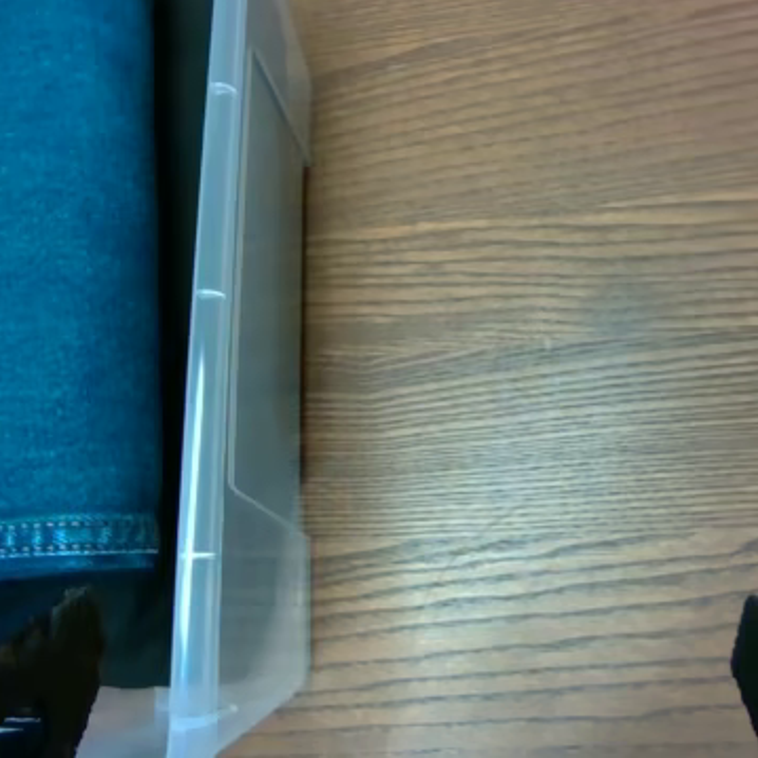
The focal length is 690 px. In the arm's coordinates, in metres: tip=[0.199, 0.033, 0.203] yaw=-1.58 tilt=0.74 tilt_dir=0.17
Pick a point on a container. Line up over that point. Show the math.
Container: pixel (239, 634)
Spot straight below the gripper: (501, 600)
Error right in the picture ~ -0.074 m
Error up in the picture ~ -0.009 m
Picture right, in the arm's axes = (cos(yaw), sin(yaw)) = (cos(-1.58), sin(-1.58)) = (-0.009, -1.000)
Picture up, in the arm's axes = (-sin(yaw), cos(yaw)) = (1.000, -0.009)
Move = error right * picture right + error up * picture up = -0.074 * (-0.009, -1.000) + (-0.009) * (1.000, -0.009) = (-0.008, 0.074) m
Target = tip + move = (0.199, 0.033) + (-0.008, 0.074) = (0.191, 0.107) m
Length of the move = sqrt((-0.008)**2 + 0.074**2) = 0.074 m
Lined up to begin with (within 0.02 m)? 0.074 >= 0.02, so no
